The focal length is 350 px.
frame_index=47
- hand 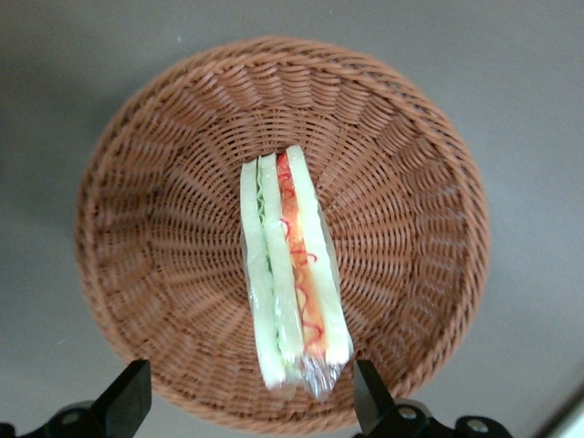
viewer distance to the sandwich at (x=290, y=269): 20.5 cm
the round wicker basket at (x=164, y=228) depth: 28.8 cm
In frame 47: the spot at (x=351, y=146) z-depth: 26.7 cm
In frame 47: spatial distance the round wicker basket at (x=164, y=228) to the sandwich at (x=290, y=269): 13.5 cm
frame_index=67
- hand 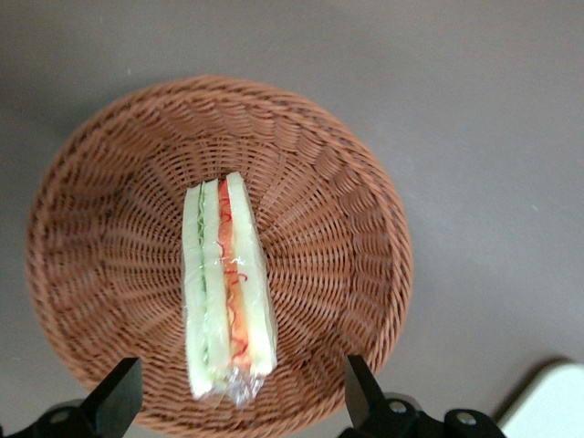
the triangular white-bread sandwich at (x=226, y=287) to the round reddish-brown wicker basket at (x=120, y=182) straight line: 14.1 cm
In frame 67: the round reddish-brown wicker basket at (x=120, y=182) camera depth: 29.0 cm
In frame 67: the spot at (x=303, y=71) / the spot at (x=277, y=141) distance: 6.3 cm
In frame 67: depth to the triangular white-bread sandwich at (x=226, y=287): 22.5 cm
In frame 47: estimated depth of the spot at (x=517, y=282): 30.7 cm
